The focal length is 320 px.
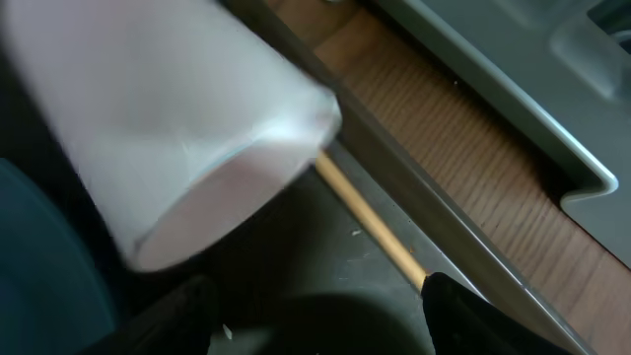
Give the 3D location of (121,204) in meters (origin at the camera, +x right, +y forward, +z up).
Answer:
(-0.043, 0.070, -0.006)

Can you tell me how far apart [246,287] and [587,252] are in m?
0.17

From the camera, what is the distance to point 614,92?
110 millimetres

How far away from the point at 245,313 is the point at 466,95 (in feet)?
0.49

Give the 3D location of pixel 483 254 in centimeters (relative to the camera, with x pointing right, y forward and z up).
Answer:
(7.7, 14.9, -3.6)

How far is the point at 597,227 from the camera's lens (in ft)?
0.53

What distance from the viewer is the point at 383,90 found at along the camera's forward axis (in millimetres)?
160

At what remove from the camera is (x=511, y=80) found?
13.0cm

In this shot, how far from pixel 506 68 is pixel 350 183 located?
0.08 m

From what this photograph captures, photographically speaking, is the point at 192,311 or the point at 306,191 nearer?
the point at 192,311

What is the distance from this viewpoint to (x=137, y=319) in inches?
2.56

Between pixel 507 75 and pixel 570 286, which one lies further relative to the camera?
pixel 570 286

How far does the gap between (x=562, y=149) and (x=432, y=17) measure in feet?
0.27

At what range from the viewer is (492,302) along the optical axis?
14.7 centimetres

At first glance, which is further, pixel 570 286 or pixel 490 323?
pixel 570 286

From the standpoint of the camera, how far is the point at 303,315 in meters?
0.13

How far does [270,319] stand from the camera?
13.2 cm
